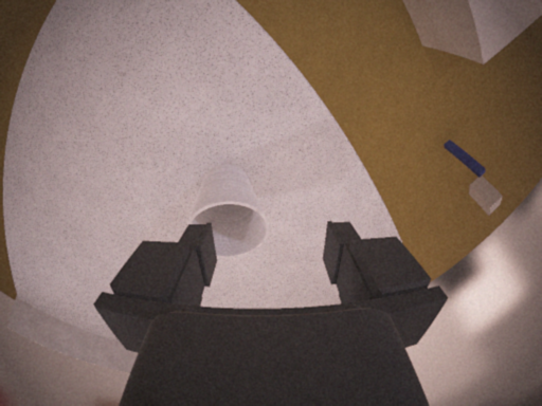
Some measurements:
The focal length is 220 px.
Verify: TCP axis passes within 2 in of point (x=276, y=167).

yes

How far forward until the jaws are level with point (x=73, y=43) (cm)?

around 10.6 cm

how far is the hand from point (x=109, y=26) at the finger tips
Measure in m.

around 0.249 m

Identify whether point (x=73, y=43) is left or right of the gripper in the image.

left

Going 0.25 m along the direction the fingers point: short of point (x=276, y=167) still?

no

